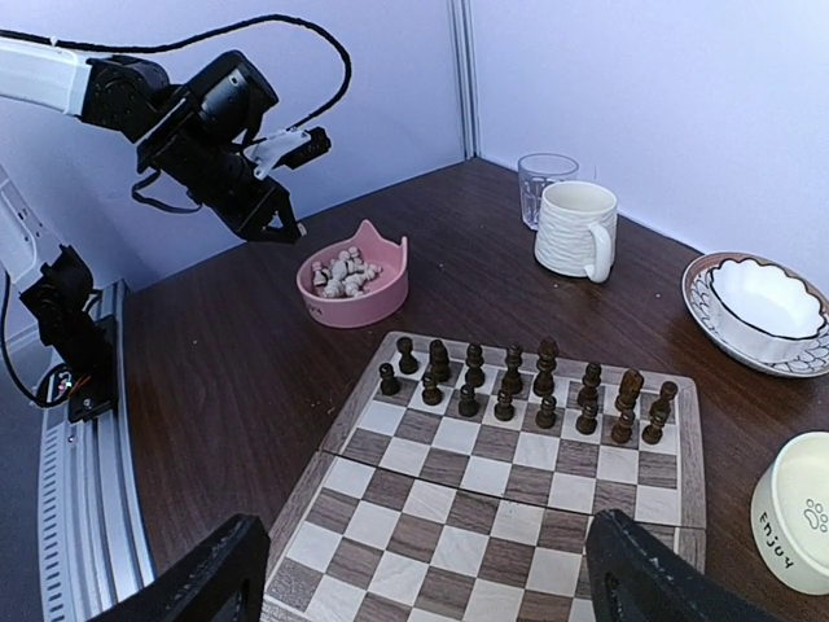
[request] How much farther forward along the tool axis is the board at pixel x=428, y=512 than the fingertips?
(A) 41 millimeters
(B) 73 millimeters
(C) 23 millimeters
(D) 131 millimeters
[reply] D
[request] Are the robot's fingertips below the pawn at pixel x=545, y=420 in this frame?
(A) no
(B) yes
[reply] B
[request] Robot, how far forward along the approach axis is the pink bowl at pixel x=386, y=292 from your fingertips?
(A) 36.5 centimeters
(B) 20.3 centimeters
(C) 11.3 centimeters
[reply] A
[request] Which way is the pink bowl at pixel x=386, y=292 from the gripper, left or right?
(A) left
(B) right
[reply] A
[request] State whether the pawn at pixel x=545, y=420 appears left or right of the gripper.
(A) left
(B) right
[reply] B
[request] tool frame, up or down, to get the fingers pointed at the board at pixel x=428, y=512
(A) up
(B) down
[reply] B
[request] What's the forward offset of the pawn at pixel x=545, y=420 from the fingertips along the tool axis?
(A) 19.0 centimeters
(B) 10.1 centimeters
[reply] A
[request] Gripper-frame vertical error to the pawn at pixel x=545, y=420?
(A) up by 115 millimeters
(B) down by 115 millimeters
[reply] B
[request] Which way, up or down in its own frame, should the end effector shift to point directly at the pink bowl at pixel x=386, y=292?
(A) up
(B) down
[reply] B
